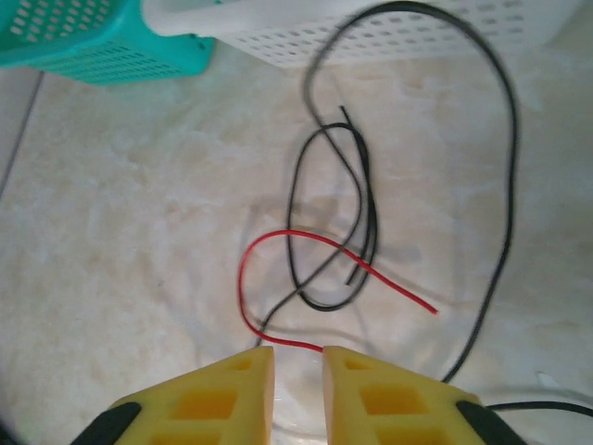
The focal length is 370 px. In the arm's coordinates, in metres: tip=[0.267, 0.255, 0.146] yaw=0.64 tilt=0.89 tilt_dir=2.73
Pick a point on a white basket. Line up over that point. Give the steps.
White basket: pixel (281, 42)
Where the gripper would land: (420, 347)
Offset right in the image: about -0.054 m
Offset up in the image: about 0.186 m
Image right, in the arm's axes = (cos(yaw), sin(yaw)) = (cos(0.64), sin(0.64)) = (0.802, 0.597)
Image up, in the arm's axes = (-sin(yaw), cos(yaw)) = (-0.597, 0.802)
Move = offset right * image right + offset up * image up = -0.054 * (0.802, 0.597) + 0.186 * (-0.597, 0.802) = (-0.154, 0.117) m
Goal = tip + move = (0.267, 0.255) + (-0.154, 0.117) = (0.113, 0.372) m
Distance to move = sqrt((-0.154)^2 + 0.117^2) = 0.193 m
Lined up already (within 0.02 m)? 0.193 >= 0.02, so no
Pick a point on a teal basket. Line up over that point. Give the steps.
Teal basket: pixel (97, 42)
Where the gripper would land: (420, 347)
Offset right in the image: about -0.174 m
Offset up in the image: about 0.205 m
Image right, in the arm's axes = (cos(yaw), sin(yaw)) = (cos(0.64), sin(0.64)) = (0.802, 0.597)
Image up, in the arm's axes = (-sin(yaw), cos(yaw)) = (-0.597, 0.802)
Move = offset right * image right + offset up * image up = -0.174 * (0.802, 0.597) + 0.205 * (-0.597, 0.802) = (-0.262, 0.061) m
Goal = tip + move = (0.267, 0.255) + (-0.262, 0.061) = (0.005, 0.316) m
Distance to move = sqrt((-0.262)^2 + 0.061^2) = 0.269 m
Lined up already (within 0.02 m)? 0.269 >= 0.02, so no
